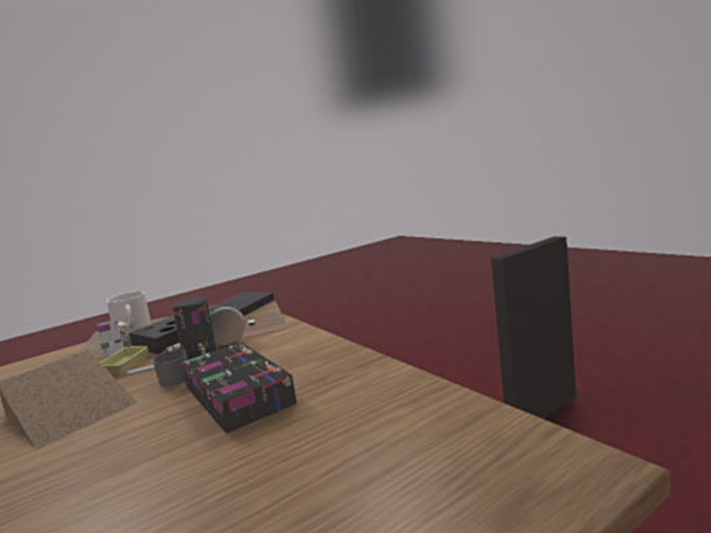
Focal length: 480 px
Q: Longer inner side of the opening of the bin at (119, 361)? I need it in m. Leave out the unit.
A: 0.08
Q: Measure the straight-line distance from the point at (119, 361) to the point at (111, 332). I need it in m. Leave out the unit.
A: 0.10
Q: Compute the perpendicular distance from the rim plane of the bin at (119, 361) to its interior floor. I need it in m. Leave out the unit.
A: 0.02
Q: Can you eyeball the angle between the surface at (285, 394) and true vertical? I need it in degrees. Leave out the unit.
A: 0
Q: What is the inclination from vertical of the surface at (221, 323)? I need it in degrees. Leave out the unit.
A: 0
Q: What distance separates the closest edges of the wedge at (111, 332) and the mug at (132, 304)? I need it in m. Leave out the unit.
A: 0.07
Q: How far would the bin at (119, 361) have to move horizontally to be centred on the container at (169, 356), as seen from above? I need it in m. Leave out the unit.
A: 0.18
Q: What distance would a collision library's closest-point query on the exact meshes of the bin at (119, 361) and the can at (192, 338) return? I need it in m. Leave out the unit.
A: 0.11
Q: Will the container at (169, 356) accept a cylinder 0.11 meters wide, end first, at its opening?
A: no
